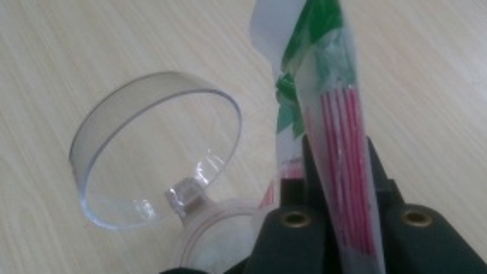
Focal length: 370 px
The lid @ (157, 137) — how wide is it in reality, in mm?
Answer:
72
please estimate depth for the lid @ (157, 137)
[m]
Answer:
0.210
